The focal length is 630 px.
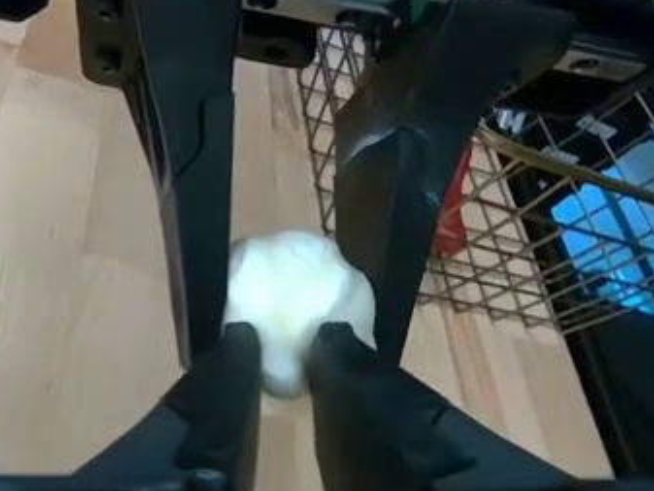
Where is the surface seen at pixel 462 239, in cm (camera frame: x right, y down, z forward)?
(7.1, -0.3, 35.2)

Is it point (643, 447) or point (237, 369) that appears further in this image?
point (643, 447)

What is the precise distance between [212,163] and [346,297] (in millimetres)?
35

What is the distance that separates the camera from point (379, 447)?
0.247 feet

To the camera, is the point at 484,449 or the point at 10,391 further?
the point at 10,391

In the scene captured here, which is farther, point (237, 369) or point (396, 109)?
point (396, 109)

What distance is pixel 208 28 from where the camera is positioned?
11.2 cm

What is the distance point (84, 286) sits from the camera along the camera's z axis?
23.7 cm

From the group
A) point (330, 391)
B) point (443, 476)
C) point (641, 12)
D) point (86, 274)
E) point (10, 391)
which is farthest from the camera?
point (86, 274)

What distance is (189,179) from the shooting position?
11.3 centimetres

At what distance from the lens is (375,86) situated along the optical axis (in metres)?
0.15

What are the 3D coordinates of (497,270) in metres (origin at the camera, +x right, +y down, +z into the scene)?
(0.095, 0.014, 0.377)

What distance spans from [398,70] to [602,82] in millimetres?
65

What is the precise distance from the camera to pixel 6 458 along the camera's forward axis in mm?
190

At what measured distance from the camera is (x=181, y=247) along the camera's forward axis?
0.373 ft

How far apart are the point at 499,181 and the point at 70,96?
280mm

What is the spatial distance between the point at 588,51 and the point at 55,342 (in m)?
0.19

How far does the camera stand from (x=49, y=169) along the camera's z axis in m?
0.26

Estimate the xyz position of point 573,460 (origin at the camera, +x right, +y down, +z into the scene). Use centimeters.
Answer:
(11.8, 10.5, 32.8)

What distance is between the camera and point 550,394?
345 millimetres

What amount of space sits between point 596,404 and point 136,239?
0.27m

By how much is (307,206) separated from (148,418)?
265 millimetres

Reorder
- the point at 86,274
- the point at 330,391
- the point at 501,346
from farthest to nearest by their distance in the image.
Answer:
the point at 501,346 → the point at 86,274 → the point at 330,391
